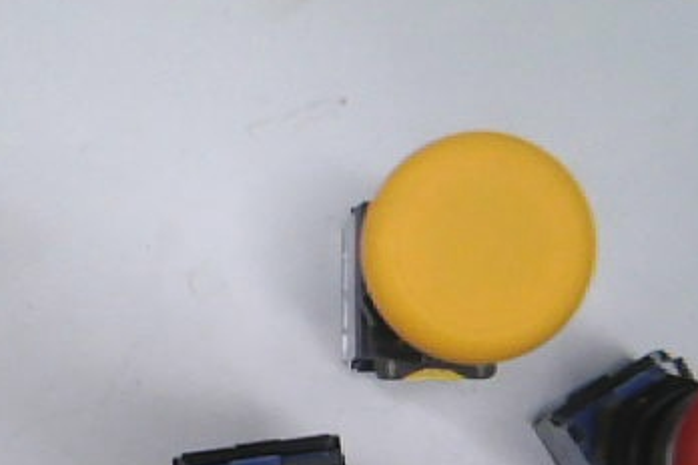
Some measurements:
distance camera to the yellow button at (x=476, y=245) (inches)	6.2
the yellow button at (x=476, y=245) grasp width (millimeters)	38
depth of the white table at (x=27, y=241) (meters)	0.231
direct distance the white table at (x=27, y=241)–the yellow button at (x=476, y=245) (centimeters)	11.6
